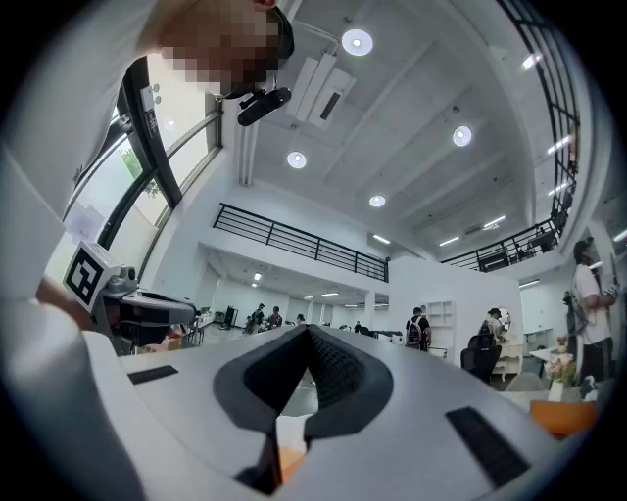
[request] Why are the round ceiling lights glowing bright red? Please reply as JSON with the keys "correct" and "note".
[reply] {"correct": false, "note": "The round ceiling lights are glowing white, not red."}
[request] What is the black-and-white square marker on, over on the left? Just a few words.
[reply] On a white block-like part of a device.
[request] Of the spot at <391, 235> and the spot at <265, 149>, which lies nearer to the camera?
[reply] the spot at <265, 149>
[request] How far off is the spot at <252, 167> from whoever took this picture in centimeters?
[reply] roughly 388 cm
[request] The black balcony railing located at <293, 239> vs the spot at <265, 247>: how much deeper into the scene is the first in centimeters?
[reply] roughly 62 cm
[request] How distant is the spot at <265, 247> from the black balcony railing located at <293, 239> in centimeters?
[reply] roughly 97 cm
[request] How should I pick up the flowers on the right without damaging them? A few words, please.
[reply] Gently, without squeezing the blooms.
